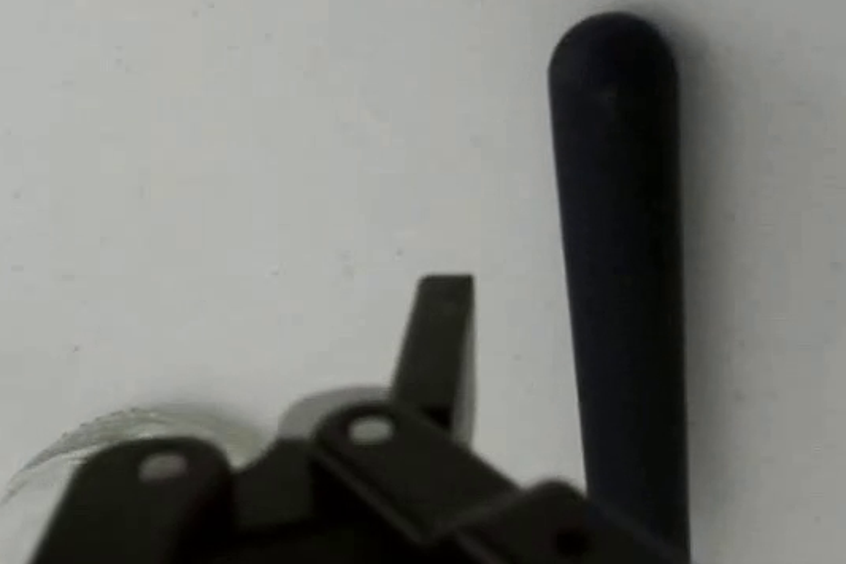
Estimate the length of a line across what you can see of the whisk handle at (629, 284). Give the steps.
Actual size ≈ 2.3 cm
Opposite edges: (566, 286), (682, 284)
Apparent size = √((682 - 566)² + (286 - 284)²) = 116 px
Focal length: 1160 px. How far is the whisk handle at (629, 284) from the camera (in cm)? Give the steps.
Distance from the camera = focal length × actual size / apparent size = 1160 × 2.3 / 116 = 23.0 cm
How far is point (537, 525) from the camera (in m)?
0.093
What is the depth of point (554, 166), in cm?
23.9
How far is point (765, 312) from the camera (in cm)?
24.1
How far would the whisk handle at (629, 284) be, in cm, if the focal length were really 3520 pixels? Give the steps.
Distance from the camera = focal length × actual size / apparent size = 3520 × 2.3 / 116 = 69.8 cm
